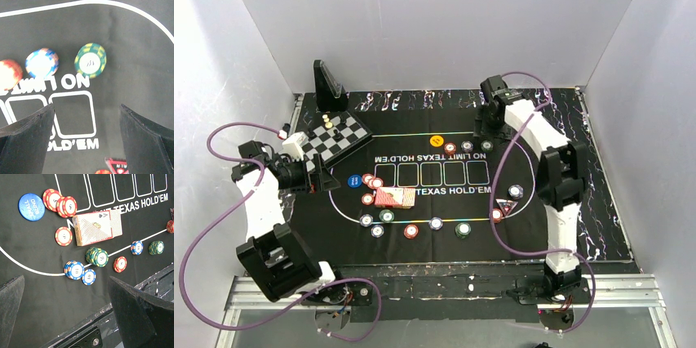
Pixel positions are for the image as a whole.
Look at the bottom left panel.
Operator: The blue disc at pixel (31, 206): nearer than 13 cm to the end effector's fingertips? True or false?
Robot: False
